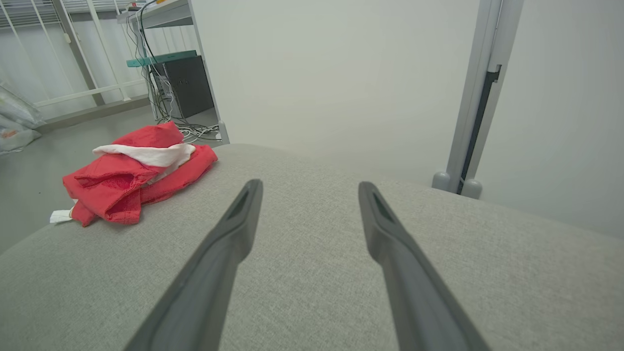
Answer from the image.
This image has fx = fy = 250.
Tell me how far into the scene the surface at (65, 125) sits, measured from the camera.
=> Approx. 75.6 inches.
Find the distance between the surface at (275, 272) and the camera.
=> Approx. 9.6 inches.
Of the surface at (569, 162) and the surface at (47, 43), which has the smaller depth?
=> The surface at (569, 162).
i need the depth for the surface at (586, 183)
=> Approx. 17.7 inches.
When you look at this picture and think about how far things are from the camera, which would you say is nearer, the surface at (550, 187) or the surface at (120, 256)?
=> The surface at (120, 256).
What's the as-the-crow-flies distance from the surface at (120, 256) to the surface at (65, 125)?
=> Approx. 97.2 inches.
